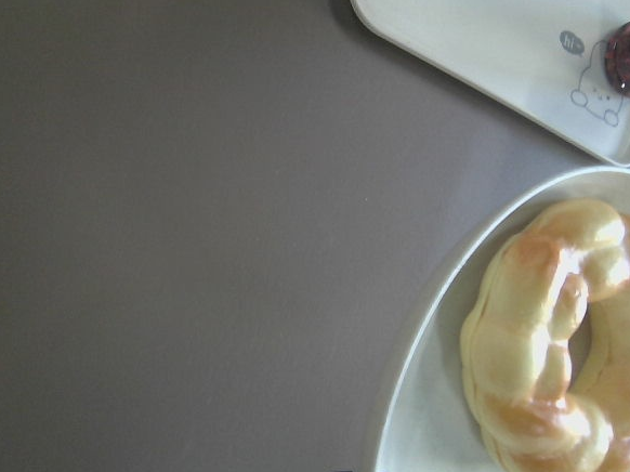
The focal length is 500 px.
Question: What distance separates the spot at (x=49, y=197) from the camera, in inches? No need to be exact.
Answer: 11

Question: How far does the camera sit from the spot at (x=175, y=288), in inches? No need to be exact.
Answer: 12

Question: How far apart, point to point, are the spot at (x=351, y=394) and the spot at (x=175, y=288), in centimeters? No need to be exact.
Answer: 15

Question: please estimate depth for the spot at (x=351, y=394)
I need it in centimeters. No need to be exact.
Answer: 36

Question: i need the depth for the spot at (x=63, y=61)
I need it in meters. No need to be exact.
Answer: 0.28

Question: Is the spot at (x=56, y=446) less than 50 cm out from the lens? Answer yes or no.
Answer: yes

